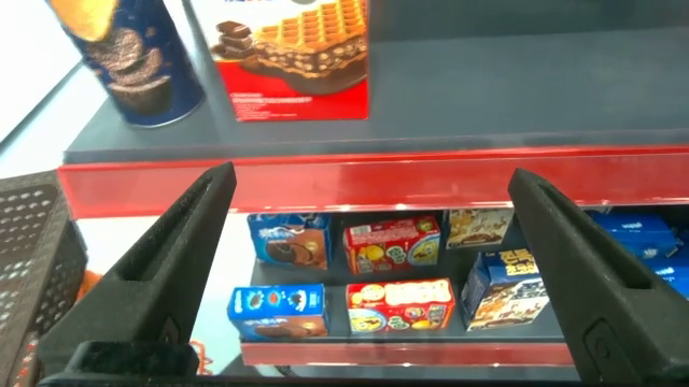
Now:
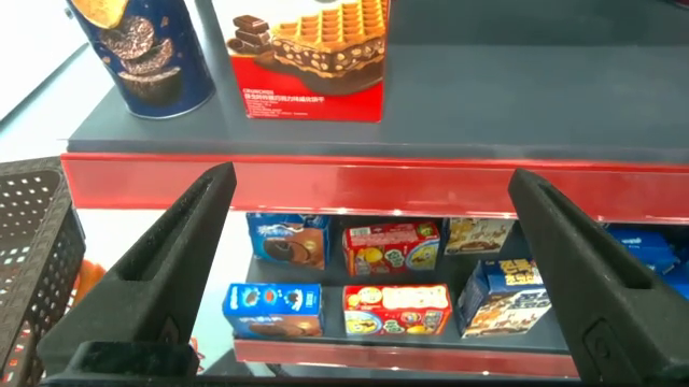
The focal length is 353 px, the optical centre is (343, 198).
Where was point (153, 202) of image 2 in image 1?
[151, 209]
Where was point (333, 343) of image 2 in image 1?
[339, 342]
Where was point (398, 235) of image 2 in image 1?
[399, 232]
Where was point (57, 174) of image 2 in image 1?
[56, 187]
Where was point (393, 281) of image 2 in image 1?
[395, 277]
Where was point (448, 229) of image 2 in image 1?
[448, 223]
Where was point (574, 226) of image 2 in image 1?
on the gripper
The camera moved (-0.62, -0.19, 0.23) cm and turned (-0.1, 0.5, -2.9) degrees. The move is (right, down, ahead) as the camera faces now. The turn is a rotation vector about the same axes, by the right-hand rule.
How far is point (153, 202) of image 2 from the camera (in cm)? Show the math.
Match in image 1: (151, 209)
Lens distortion: small
Without the rotation = (151, 209) rotated by (0.1, -0.5, 2.9) degrees = (147, 199)
Disparity in x = 147 − 153 = -6 px, too small to triangulate
Depth ≈ 21.5 cm
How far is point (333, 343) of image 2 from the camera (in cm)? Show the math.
Match in image 1: (339, 342)
Lens distortion: small
Without the rotation = (339, 342) rotated by (0.1, -0.5, 2.9) degrees = (329, 341)
Disparity in x = 329 − 333 = -4 px, too small to triangulate
Depth ≈ 46.8 cm
